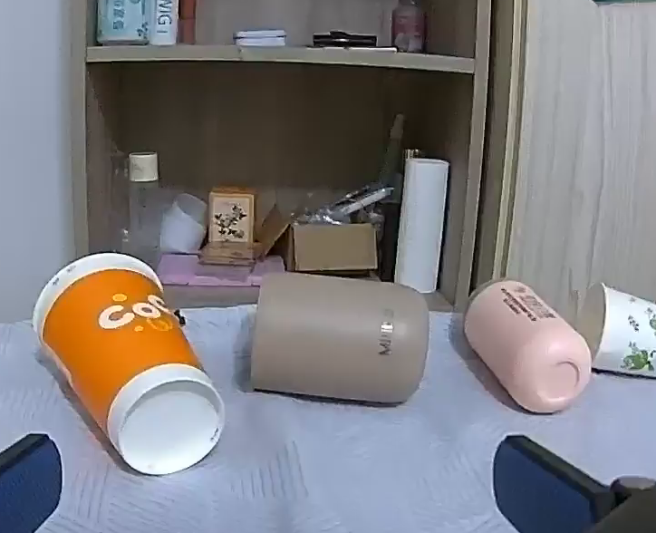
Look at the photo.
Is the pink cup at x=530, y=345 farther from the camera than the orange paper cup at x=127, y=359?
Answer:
yes
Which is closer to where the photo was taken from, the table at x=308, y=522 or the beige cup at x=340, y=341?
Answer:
table
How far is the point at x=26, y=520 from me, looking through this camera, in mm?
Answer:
116
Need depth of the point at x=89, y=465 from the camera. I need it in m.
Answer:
0.330
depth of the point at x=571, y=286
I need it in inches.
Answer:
31.6
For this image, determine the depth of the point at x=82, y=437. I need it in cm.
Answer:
35.6
